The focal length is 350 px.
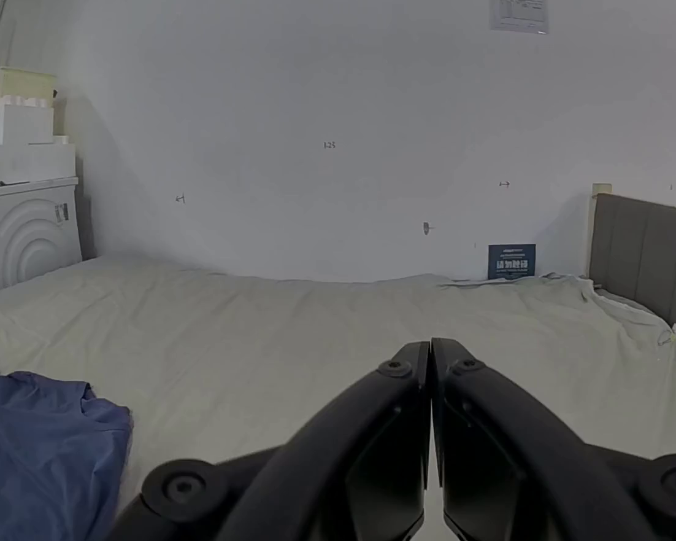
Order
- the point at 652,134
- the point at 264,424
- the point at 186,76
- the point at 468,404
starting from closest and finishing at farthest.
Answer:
the point at 468,404, the point at 264,424, the point at 652,134, the point at 186,76

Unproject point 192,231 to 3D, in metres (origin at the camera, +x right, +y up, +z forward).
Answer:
(-0.605, 0.130, 1.385)

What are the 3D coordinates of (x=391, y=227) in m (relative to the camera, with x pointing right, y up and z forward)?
(0.182, 0.148, 1.195)

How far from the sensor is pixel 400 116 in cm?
107.7

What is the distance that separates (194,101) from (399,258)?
1.01 meters

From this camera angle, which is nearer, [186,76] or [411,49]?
[411,49]

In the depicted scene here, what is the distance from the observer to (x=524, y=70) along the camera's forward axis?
0.92 meters

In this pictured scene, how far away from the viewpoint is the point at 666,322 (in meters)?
0.55

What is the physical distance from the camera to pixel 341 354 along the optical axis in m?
0.75

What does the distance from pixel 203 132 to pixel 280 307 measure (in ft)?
2.51

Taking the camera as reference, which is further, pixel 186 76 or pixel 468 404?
pixel 186 76

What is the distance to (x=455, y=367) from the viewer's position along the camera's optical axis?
0.285 feet

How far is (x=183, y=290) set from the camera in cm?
111.5

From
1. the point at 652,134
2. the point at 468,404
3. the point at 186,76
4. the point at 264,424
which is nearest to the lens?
the point at 468,404

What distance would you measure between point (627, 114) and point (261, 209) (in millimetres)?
1438

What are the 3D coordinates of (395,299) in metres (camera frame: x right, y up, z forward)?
(0.165, -0.086, 1.025)

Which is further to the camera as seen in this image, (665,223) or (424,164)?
(424,164)

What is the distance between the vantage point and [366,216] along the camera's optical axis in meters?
1.20

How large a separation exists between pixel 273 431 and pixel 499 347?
1.568 ft

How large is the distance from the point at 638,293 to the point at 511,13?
1027 millimetres

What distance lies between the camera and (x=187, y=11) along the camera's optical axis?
1.13 m

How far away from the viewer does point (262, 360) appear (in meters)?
0.73

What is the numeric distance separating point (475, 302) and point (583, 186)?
61.3cm
